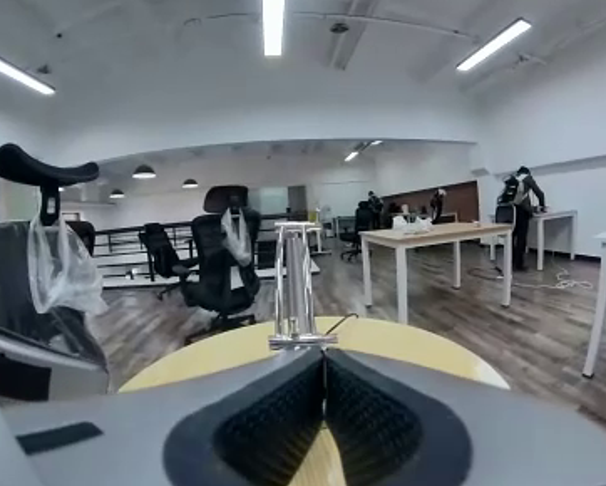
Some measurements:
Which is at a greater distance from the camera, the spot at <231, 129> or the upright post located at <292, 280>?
spot at <231, 129>

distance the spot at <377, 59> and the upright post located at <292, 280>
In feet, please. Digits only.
14.6

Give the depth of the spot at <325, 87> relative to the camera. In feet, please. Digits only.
11.8

